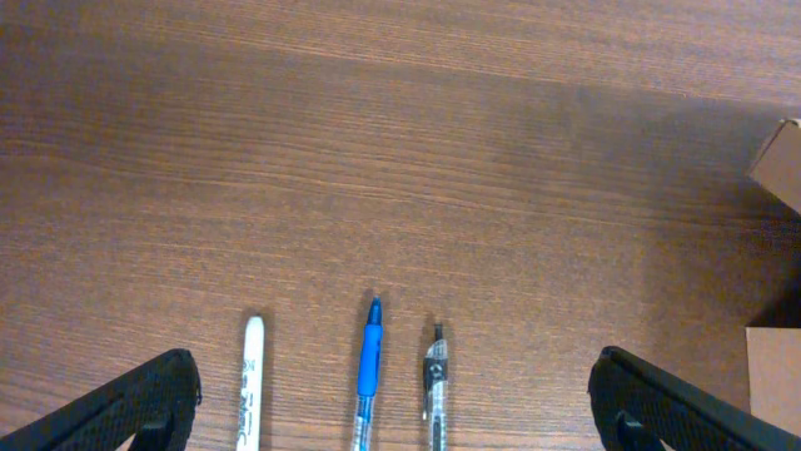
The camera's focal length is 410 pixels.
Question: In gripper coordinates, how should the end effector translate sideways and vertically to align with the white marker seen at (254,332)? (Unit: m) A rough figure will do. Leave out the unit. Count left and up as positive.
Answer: [0.09, -0.09]

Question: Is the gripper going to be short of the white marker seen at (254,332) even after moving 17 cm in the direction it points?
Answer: no

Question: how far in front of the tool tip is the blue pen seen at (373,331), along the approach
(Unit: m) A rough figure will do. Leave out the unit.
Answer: 0.12

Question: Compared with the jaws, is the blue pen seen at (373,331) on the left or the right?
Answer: left

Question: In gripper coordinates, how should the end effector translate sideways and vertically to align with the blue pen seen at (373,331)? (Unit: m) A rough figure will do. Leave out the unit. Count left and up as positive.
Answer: [0.02, -0.09]

